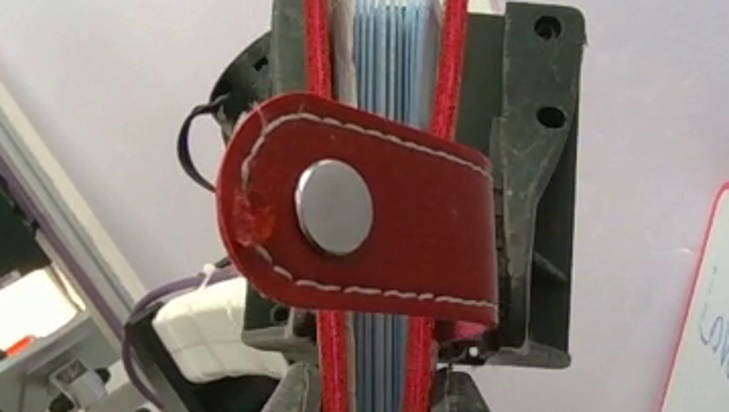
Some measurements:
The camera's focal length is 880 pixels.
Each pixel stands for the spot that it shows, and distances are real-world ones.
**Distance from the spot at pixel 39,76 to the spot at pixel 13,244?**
18.9 cm.

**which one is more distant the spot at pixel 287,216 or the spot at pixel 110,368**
The spot at pixel 110,368.

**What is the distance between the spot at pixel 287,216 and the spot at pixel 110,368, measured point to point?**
101.3 cm.

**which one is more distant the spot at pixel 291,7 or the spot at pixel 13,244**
The spot at pixel 13,244.

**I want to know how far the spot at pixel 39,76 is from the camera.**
84.6 cm.

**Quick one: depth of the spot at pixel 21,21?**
83.7 cm.

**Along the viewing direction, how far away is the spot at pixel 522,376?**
81.5 cm.

